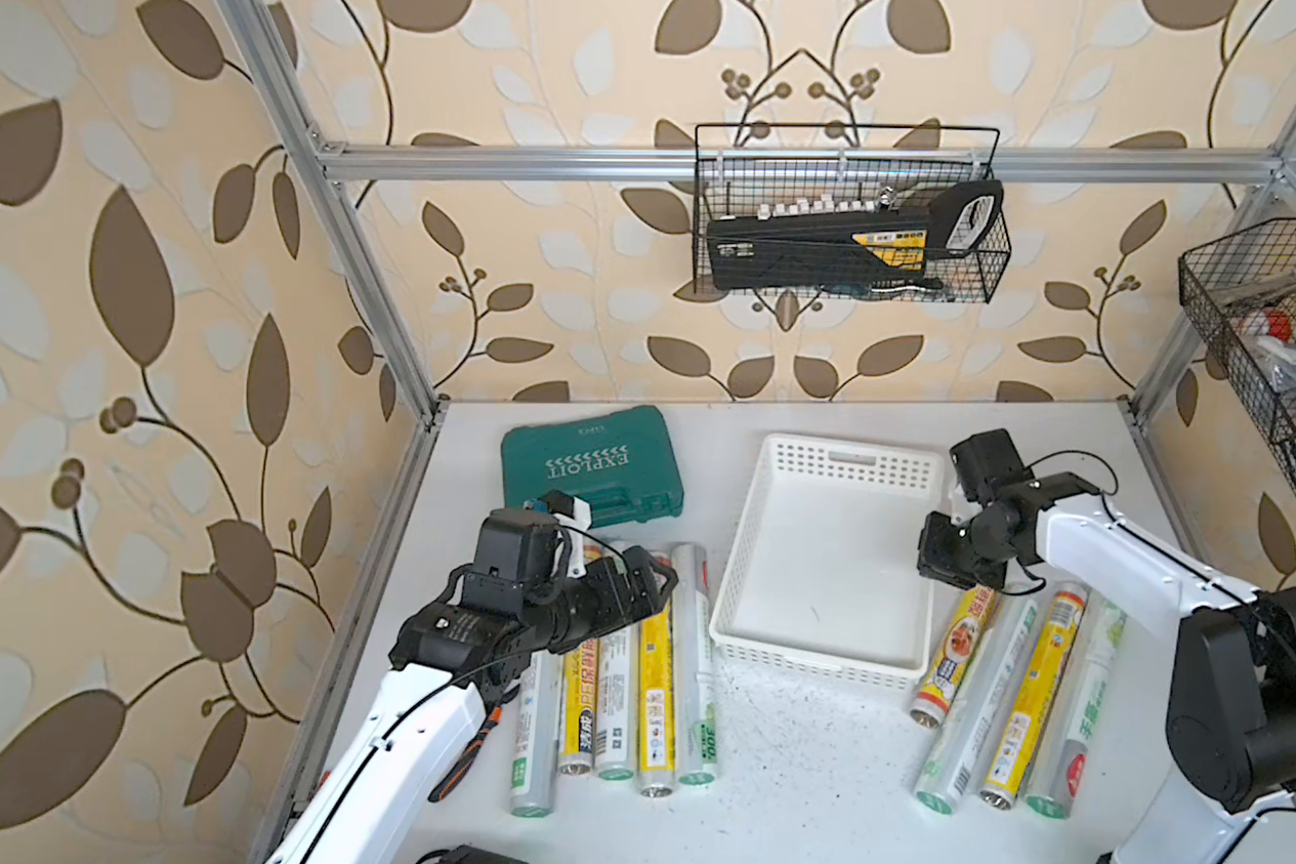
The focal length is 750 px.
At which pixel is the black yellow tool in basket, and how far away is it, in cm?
(897, 237), 82.1 cm
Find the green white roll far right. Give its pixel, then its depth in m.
(1076, 706), 0.869 m
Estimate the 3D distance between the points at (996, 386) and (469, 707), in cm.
99.8
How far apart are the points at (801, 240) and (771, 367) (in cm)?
39.0
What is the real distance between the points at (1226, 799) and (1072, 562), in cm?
20.6
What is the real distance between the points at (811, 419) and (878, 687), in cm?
50.1
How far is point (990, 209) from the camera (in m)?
0.86
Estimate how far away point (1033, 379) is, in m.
1.23
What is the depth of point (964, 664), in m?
0.91
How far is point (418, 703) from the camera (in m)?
0.50
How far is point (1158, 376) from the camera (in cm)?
119.1
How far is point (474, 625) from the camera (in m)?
0.55
